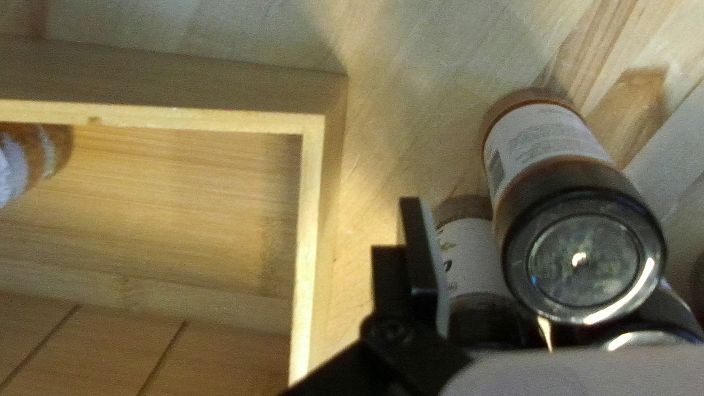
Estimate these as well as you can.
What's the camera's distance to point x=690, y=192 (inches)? Roughly 10.3 in.
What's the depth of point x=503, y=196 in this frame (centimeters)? It's 18.3 cm away.
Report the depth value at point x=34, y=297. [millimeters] It's about 322 mm away.
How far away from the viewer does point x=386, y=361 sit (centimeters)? Looks like 10.0 cm.
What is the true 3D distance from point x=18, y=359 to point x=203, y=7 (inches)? My estimate is 7.3 in.
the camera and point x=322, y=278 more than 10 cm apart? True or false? true
